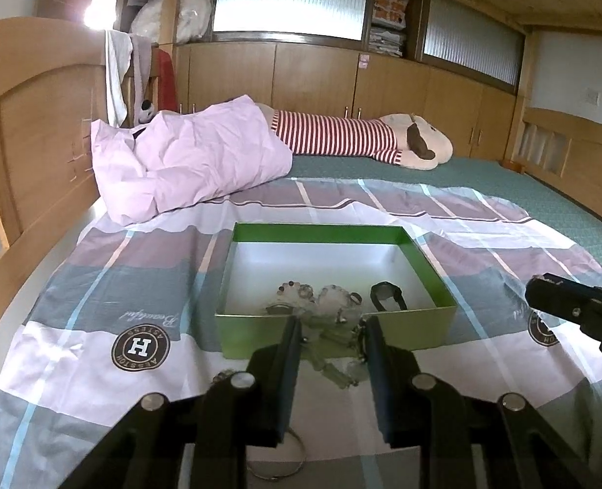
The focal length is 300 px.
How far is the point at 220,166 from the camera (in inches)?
27.13

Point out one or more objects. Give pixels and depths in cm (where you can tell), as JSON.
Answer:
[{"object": "round badge", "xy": [141, 345], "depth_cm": 32.2}, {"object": "plaid bedsheet", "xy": [62, 310]}]

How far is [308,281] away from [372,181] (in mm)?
529

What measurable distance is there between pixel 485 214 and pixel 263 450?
0.83m

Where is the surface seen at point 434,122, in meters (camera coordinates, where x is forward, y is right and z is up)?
(1.383, 0.693, 0.649)

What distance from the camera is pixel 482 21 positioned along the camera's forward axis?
1.11m

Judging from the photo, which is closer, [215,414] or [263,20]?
[215,414]

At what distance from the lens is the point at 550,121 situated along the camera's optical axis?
1.12 meters

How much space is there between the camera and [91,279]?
41.6 centimetres

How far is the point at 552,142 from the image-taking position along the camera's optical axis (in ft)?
3.78

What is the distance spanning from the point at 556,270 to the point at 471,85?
1267mm

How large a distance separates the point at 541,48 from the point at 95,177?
2.18 metres

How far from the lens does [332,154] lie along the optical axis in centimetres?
115.4

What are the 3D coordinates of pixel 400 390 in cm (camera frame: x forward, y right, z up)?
(7.6, 2.8, -4.2)

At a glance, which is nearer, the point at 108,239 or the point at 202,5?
the point at 108,239

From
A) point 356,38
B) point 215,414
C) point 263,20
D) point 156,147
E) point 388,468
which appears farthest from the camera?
point 356,38

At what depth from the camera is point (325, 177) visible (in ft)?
2.88

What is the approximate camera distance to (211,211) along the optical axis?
0.65 m
